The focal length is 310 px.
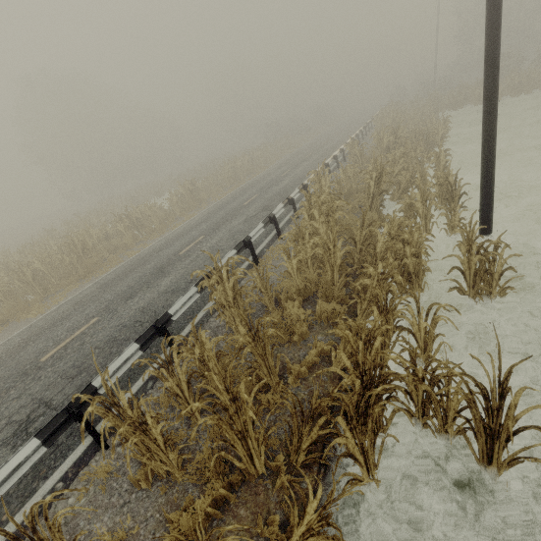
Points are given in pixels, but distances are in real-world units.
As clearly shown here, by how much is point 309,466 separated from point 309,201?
20.7 ft

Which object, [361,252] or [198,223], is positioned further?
[198,223]

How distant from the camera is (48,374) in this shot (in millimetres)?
7175

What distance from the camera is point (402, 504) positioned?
3653mm

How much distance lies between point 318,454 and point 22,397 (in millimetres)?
6611

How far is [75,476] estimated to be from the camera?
15.4 feet

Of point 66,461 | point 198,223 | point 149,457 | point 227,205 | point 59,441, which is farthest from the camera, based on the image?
point 227,205

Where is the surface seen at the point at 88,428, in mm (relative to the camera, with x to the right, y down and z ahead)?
(-2776, 2417, 4772)

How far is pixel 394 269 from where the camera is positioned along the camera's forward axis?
6.53 meters

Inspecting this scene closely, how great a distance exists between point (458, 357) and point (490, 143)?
16.0ft

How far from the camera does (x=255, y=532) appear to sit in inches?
134

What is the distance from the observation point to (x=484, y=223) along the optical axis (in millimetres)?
7783

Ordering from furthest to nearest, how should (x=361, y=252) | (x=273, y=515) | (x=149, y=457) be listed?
(x=361, y=252) > (x=149, y=457) > (x=273, y=515)

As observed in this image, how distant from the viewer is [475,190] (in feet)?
39.7

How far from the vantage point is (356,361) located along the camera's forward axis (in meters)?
3.69

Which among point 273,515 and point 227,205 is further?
point 227,205

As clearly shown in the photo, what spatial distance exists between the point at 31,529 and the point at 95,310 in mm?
7855

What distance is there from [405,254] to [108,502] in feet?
21.0

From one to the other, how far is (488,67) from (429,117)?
2103 cm

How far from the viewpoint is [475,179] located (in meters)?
13.2

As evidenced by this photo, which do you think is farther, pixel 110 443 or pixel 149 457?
pixel 110 443

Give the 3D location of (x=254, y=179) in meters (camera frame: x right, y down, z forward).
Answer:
(-1.21, -7.07, 24.54)

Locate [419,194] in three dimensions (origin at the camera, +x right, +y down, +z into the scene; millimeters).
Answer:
(4019, -2033, 8471)
